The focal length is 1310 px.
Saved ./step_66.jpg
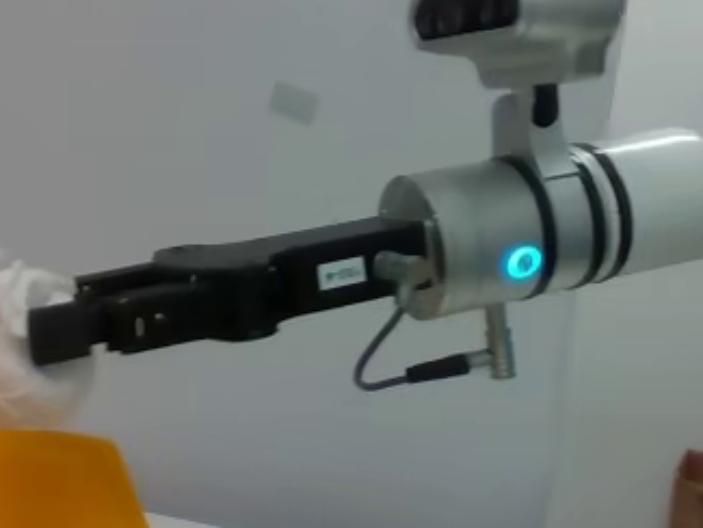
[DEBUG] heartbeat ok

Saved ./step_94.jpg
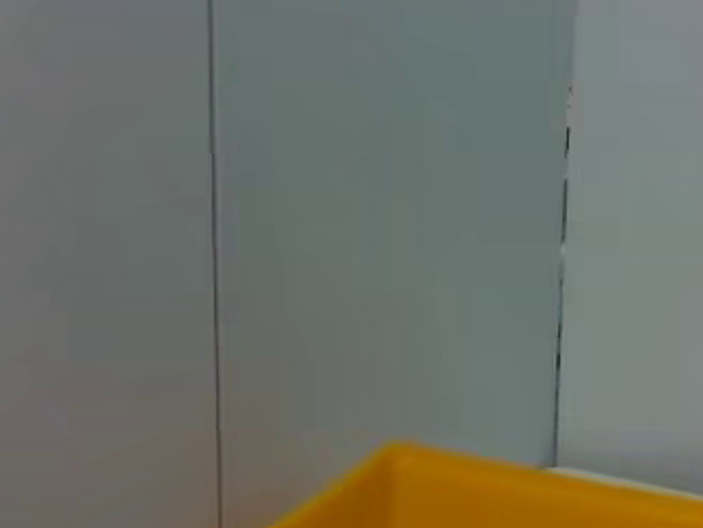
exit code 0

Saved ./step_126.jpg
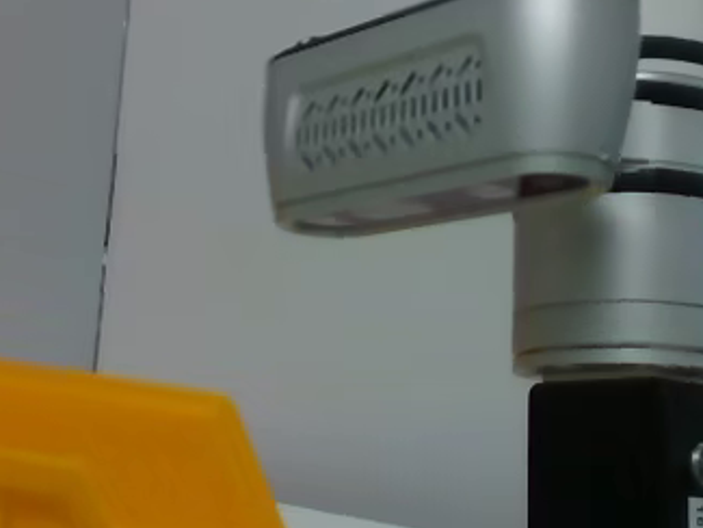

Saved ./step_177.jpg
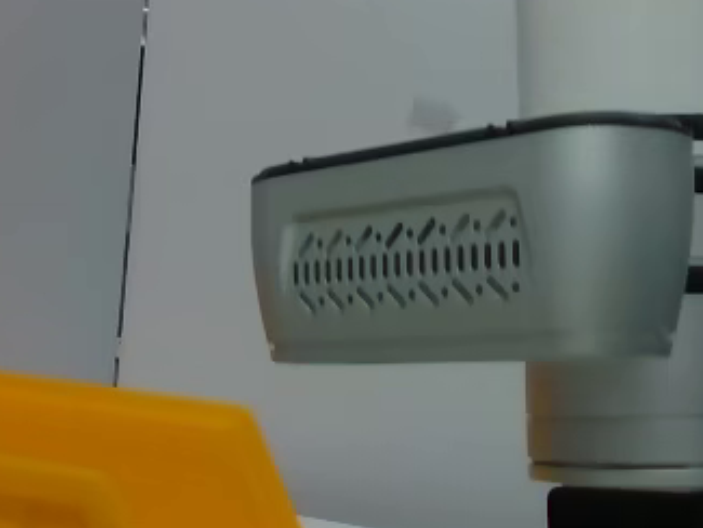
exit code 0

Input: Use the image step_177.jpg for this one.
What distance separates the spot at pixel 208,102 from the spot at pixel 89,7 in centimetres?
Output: 10.7
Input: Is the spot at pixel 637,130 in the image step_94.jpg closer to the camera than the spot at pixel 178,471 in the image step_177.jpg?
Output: No
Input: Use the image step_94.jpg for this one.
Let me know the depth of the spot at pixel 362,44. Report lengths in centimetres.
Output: 68.6
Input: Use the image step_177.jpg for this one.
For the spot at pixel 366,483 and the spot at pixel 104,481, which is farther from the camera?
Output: spot at pixel 366,483
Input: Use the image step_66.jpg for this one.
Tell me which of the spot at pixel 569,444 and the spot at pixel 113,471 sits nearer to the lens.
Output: spot at pixel 113,471
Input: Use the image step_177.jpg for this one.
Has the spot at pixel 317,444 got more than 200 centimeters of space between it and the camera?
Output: No
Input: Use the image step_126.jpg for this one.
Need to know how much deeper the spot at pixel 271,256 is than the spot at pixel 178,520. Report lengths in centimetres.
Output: 35.4
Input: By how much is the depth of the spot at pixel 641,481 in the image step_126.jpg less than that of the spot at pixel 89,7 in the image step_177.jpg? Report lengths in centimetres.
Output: 47.7
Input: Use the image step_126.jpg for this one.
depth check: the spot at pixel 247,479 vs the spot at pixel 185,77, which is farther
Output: spot at pixel 185,77
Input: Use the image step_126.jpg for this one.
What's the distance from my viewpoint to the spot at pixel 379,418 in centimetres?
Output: 88.4
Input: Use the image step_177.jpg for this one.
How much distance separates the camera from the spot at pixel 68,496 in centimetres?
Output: 40.2
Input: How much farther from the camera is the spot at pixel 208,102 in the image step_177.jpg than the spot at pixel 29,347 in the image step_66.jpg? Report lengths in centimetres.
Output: 41.3
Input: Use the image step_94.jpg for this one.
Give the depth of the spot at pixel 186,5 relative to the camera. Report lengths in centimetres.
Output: 56.1
